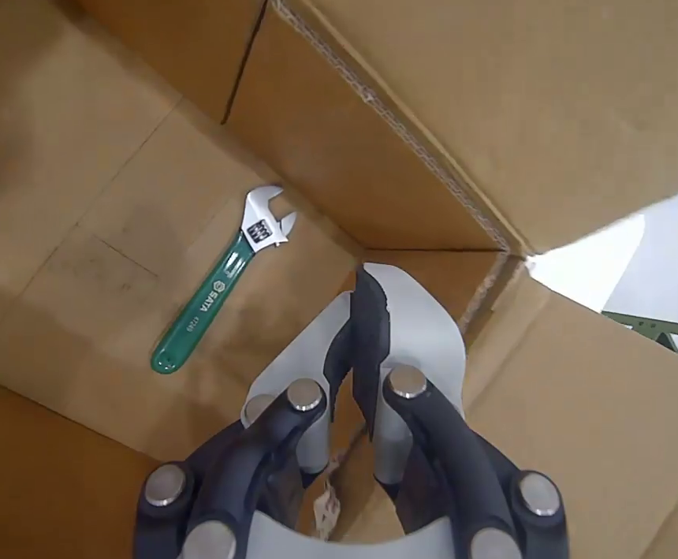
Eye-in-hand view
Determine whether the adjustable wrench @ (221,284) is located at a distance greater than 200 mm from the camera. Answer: yes
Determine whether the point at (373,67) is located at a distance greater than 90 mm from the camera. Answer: yes
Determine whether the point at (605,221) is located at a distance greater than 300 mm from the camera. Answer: no
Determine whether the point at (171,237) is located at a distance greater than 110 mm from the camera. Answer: yes
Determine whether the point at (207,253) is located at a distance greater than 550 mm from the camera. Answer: no
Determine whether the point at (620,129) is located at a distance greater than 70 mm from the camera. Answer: yes
